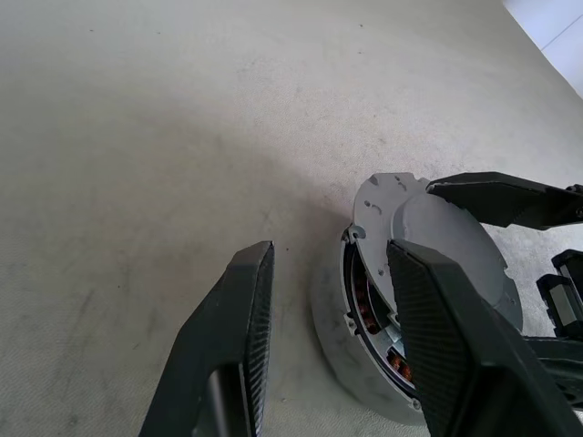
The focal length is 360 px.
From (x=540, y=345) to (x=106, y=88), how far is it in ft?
0.690

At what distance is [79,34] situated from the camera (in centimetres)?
18.0

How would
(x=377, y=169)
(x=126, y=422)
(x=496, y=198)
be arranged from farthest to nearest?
(x=377, y=169)
(x=496, y=198)
(x=126, y=422)

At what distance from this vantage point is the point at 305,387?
133mm

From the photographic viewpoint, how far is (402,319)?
0.098 meters

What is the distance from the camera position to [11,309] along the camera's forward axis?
0.107 m

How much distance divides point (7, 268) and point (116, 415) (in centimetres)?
5.8

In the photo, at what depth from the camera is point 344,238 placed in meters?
0.142

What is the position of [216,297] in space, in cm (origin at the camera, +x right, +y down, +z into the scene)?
(-1.5, 1.6, 7.3)

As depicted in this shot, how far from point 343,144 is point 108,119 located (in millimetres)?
129

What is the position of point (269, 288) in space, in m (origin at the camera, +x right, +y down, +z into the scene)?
(-0.006, 0.018, 0.095)

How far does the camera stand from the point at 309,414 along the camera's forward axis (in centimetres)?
12.8

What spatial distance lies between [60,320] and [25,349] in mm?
11

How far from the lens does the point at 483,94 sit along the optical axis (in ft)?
1.231

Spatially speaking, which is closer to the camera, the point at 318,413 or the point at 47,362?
the point at 47,362

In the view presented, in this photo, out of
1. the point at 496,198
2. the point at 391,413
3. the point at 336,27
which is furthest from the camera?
the point at 336,27

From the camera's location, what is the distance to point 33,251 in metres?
0.119

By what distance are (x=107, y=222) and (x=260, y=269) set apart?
8.2 centimetres

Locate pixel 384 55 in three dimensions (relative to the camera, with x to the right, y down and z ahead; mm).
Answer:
(82, -144, 313)

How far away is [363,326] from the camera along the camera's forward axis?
119 millimetres

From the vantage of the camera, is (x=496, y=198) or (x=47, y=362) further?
(x=496, y=198)

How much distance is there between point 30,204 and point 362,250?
120 mm
